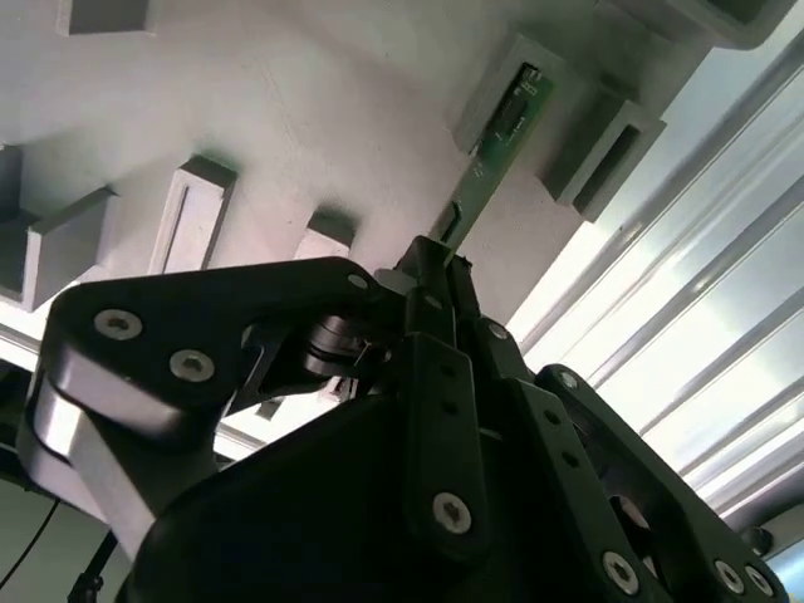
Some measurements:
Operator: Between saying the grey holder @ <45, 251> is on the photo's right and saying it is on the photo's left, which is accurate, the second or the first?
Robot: The second
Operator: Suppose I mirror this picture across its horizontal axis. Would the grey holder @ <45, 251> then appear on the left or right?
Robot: Left
